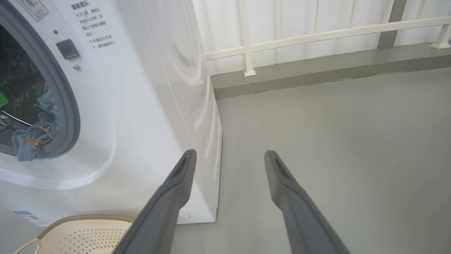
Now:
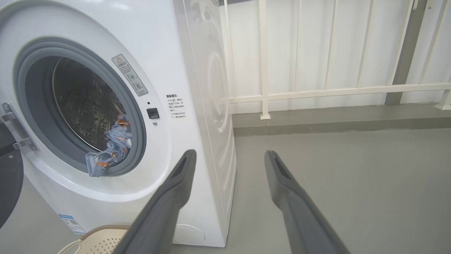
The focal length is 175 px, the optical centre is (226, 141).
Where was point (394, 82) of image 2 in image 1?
[390, 19]
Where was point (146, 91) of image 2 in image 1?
[45, 11]
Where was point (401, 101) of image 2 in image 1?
[395, 44]
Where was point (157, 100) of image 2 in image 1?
[63, 22]
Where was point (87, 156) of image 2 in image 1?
[14, 136]
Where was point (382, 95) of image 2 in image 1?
[375, 37]
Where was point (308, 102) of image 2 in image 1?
[296, 51]
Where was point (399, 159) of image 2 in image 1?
[398, 104]
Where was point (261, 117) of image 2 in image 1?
[245, 73]
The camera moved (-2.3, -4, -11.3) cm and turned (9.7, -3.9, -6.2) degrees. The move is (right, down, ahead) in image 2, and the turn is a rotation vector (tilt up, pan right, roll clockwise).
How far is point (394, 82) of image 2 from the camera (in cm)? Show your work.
Same point in image 1: (390, 19)
Lens distortion: too large to triangulate
Depth by eye ≈ 106.3 cm
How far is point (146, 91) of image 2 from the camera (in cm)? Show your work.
Same point in image 1: (45, 11)
Lens distortion: too large to triangulate
Depth by eye ≈ 33.5 cm
